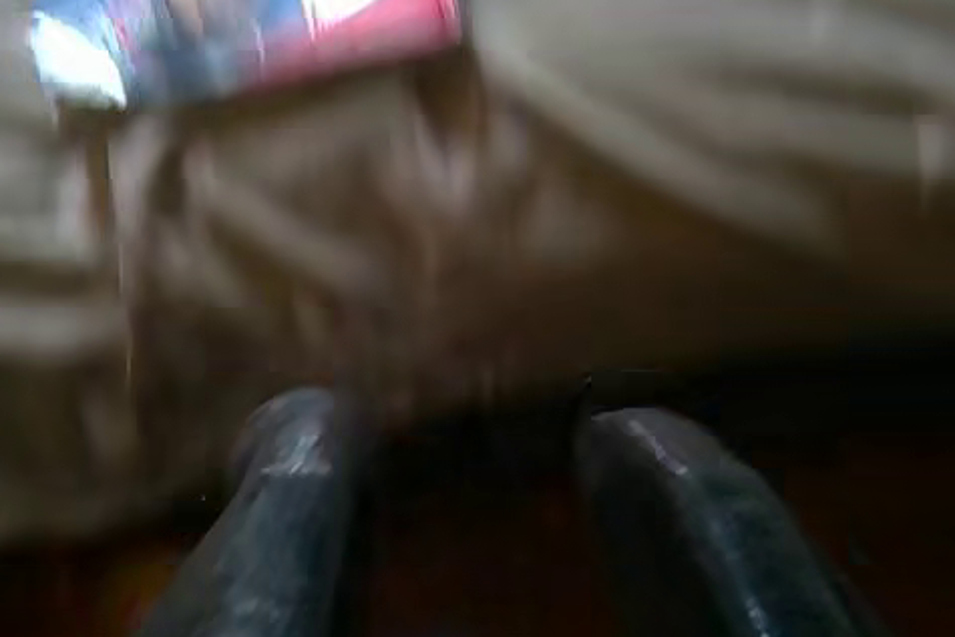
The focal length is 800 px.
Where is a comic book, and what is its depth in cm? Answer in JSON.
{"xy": [155, 13], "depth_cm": 30.3}
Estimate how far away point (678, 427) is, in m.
0.088
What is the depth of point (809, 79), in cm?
29.8
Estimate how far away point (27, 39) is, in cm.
31.2
